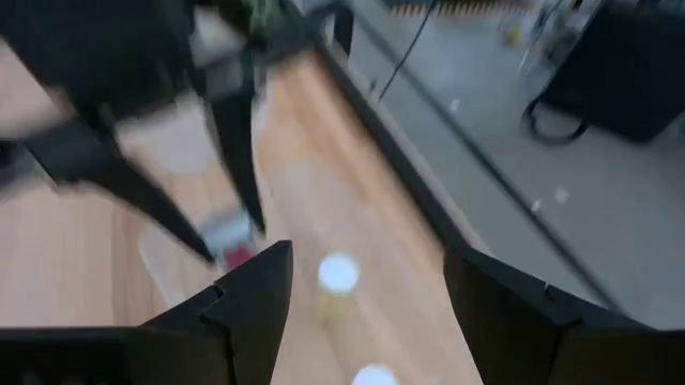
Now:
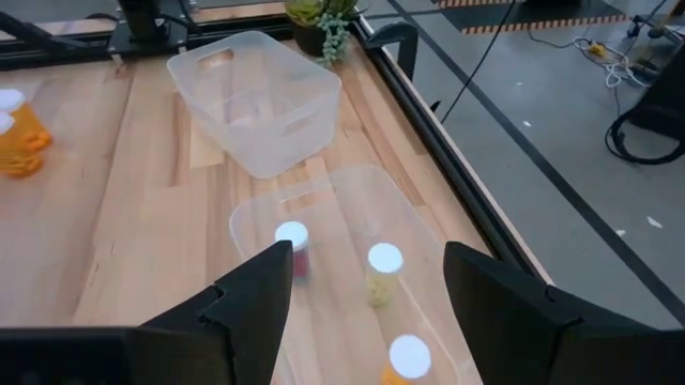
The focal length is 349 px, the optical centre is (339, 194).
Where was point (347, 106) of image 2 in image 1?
[280, 91]
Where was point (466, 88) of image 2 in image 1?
[398, 70]
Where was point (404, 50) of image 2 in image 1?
[338, 27]
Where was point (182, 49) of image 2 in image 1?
hidden
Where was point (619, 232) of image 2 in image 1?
[536, 206]
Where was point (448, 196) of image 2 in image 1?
[397, 190]
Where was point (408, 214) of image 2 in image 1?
[355, 213]
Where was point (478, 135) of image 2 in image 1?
[411, 117]
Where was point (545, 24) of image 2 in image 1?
[467, 10]
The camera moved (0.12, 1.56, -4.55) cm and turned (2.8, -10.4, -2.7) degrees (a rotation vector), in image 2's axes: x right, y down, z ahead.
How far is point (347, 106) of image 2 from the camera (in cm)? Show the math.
Same point in image 1: (280, 91)
Lens distortion: small
Without the rotation = (280, 91) rotated by (-2.8, 10.4, 2.7) degrees = (349, 109)
Shift in y = 109 − 106 = 3 px, too small to triangulate
Depth ≈ 51.0 cm
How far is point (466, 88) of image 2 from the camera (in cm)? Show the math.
Same point in image 1: (398, 70)
Lens distortion: small
Without the rotation = (398, 70) rotated by (-2.8, 10.4, 2.7) degrees = (470, 88)
Shift in x = 470 − 466 = 4 px, too small to triangulate
Depth ≈ 207.0 cm
